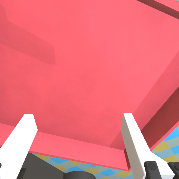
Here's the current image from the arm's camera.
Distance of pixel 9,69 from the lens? 0.173 metres
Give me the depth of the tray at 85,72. 0.175 metres
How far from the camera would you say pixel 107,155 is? 0.249 metres
